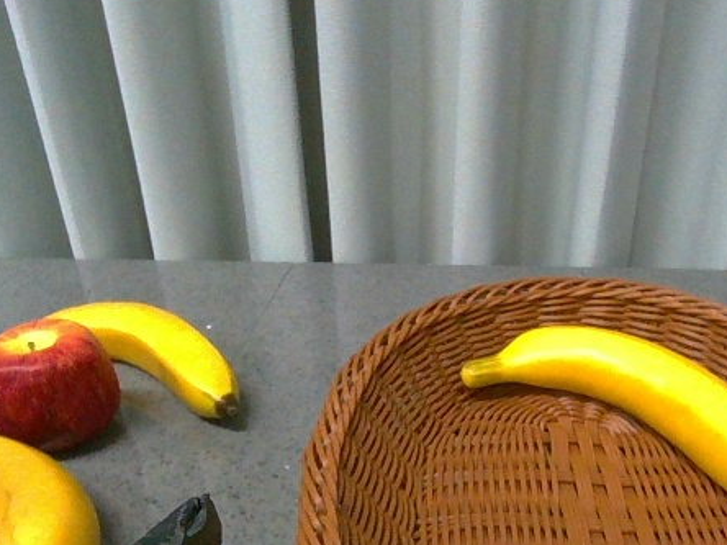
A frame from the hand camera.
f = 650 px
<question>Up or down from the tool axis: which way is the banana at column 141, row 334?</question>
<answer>Down</answer>
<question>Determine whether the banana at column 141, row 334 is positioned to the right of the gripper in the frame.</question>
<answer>No</answer>
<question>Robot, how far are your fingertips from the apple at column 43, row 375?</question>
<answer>31.5 cm</answer>
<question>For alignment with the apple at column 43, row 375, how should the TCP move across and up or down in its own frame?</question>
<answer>20.2 cm left / 10.7 cm down</answer>
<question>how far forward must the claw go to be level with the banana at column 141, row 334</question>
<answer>29.9 cm</answer>
